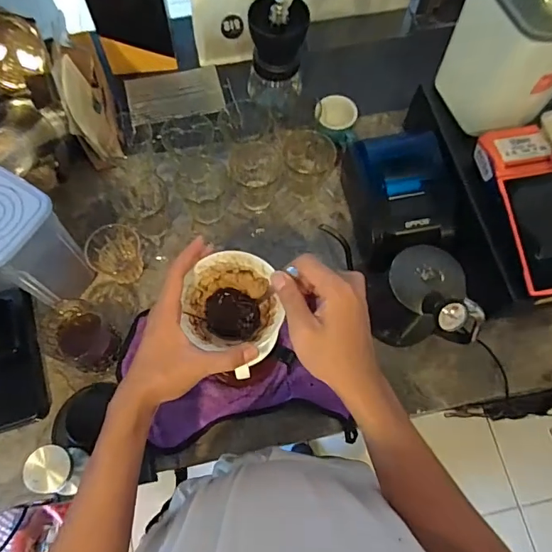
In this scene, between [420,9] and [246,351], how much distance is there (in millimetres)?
763

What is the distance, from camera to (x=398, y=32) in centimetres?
91.5

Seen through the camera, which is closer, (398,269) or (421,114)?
(398,269)

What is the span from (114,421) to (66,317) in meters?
0.231

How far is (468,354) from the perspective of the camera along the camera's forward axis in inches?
24.74

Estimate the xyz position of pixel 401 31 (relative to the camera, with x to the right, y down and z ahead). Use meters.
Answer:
(0.242, -0.470, 0.917)

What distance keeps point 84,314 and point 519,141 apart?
0.601 metres

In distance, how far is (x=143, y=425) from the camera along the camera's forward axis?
0.407m

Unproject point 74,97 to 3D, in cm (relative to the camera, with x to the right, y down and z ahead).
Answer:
(-31.1, -27.1, 70.1)

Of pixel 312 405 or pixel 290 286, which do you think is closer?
pixel 290 286

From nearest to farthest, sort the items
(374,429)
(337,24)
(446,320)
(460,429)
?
1. (374,429)
2. (446,320)
3. (337,24)
4. (460,429)

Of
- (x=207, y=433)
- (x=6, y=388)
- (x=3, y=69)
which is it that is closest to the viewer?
(x=207, y=433)

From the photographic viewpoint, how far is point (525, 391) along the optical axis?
24.85 inches

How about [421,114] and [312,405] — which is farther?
[421,114]

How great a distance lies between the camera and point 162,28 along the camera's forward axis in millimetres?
758

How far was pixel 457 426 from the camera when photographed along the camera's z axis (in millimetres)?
1464

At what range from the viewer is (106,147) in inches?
27.52

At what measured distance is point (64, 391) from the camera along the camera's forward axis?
23.52 inches

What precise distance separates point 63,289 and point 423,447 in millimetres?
600

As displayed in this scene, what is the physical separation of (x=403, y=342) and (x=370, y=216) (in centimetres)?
18.3

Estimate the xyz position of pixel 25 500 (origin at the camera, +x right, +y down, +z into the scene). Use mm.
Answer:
(-330, 296, 552)

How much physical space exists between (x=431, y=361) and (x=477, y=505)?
42.93 inches

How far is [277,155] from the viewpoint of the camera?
70.9cm
